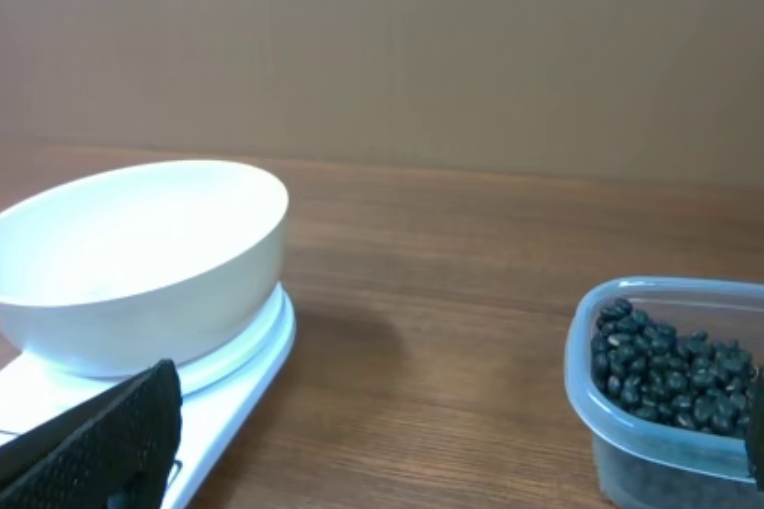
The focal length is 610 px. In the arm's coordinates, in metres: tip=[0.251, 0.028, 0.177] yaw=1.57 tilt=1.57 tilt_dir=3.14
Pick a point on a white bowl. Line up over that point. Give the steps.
White bowl: pixel (118, 273)
Where the gripper would land: below the picture
Error right in the picture: about -0.232 m
Error up in the picture: about 0.254 m
Picture right, in the arm's axes = (cos(yaw), sin(yaw)) = (cos(1.57), sin(1.57)) = (0.001, 1.000)
Picture up, in the arm's axes = (-sin(yaw), cos(yaw)) = (-1.000, 0.001)
Move = error right * picture right + error up * picture up = -0.232 * (0.001, 1.000) + 0.254 * (-1.000, 0.001) = (-0.254, -0.232) m
Target = tip + move = (0.251, 0.028) + (-0.254, -0.232) = (-0.003, -0.204) m
Distance to move = sqrt((-0.254)^2 + (-0.232)^2) = 0.344 m
Lined up already (within 0.02 m)? 0.344 >= 0.02, so no
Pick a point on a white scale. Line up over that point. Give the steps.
White scale: pixel (30, 392)
Where the gripper would land: below the picture
Error right in the picture: about -0.246 m
Error up in the picture: about 0.178 m
Picture right, in the arm's axes = (cos(yaw), sin(yaw)) = (cos(1.57), sin(1.57)) = (0.001, 1.000)
Picture up, in the arm's axes = (-sin(yaw), cos(yaw)) = (-1.000, 0.001)
Move = error right * picture right + error up * picture up = -0.246 * (0.001, 1.000) + 0.178 * (-1.000, 0.001) = (-0.178, -0.246) m
Target = tip + move = (0.251, 0.028) + (-0.178, -0.246) = (0.073, -0.218) m
Distance to move = sqrt((-0.178)^2 + (-0.246)^2) = 0.304 m
Lined up already (within 0.02 m)? 0.304 >= 0.02, so no
